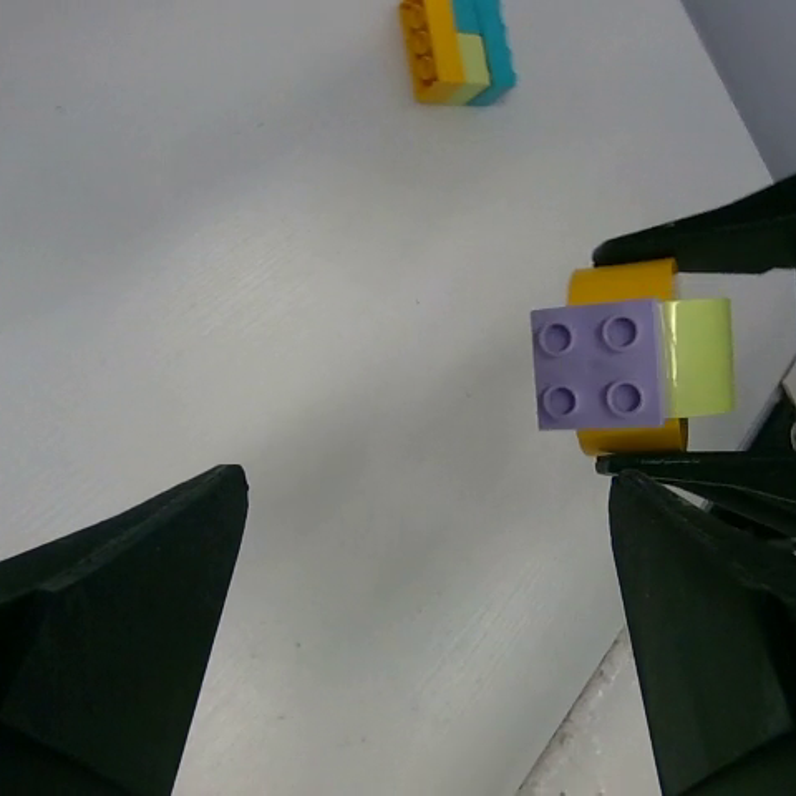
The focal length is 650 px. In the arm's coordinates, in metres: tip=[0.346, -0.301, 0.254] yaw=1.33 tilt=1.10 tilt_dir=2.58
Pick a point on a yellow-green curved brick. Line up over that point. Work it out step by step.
Yellow-green curved brick: at (697, 324)
Spot straight below the gripper: (208, 484)
Offset right in the picture ≈ 0.069 m
Offset up in the picture ≈ 0.042 m
Picture right, in the arm's axes = (cos(yaw), sin(yaw)) = (cos(1.33), sin(1.33)) = (0.238, 0.971)
Picture up, in the arm's axes = (-sin(yaw), cos(yaw)) = (-0.971, 0.238)
Move = offset right · picture right + offset up · picture up = 0.069 · (0.238, 0.971) + 0.042 · (-0.971, 0.238) = (-0.024, 0.077) m
Goal = tip + move = (0.346, -0.301) + (-0.024, 0.077) = (0.322, -0.224) m
Distance to move = √((-0.024)² + 0.077²) = 0.081 m
Lined up before moving (within 0.02 m)? 0.081 ≥ 0.02, so no
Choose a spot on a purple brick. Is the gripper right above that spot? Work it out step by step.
Purple brick: at (597, 352)
Spot straight below the gripper: (208, 484)
Offset right in the picture ≈ 0.038 m
Offset up in the picture ≈ 0.031 m
Picture right, in the arm's axes = (cos(yaw), sin(yaw)) = (cos(1.33), sin(1.33)) = (0.238, 0.971)
Picture up, in the arm's axes = (-sin(yaw), cos(yaw)) = (-0.971, 0.238)
Move = offset right · picture right + offset up · picture up = 0.038 · (0.238, 0.971) + 0.031 · (-0.971, 0.238) = (-0.021, 0.044) m
Goal = tip + move = (0.346, -0.301) + (-0.021, 0.044) = (0.325, -0.257) m
Distance to move = √((-0.021)² + 0.044²) = 0.049 m
Lined up (within 0.02 m)? 0.049 ≥ 0.02, so no
